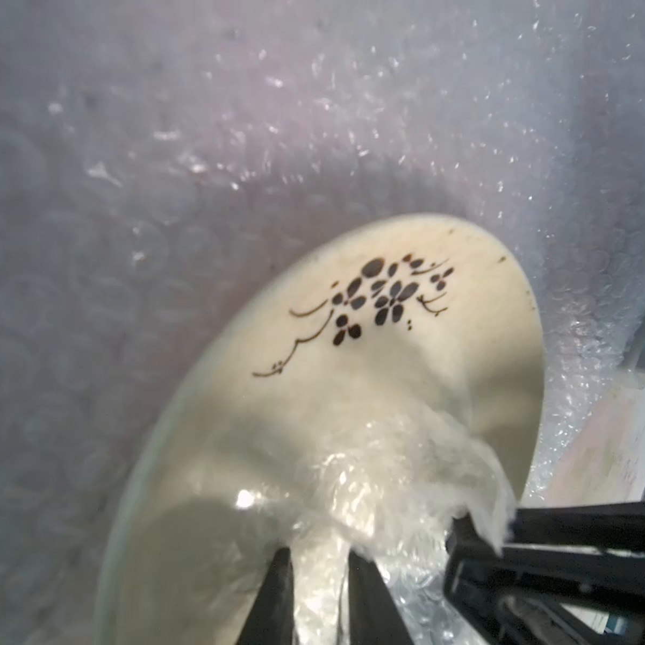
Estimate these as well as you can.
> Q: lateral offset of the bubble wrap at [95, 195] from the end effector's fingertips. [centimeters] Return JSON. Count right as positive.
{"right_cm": -3.8}
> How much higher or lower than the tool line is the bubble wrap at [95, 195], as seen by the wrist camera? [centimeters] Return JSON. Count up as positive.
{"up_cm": 8.0}
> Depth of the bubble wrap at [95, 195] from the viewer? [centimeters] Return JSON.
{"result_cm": 6.0}
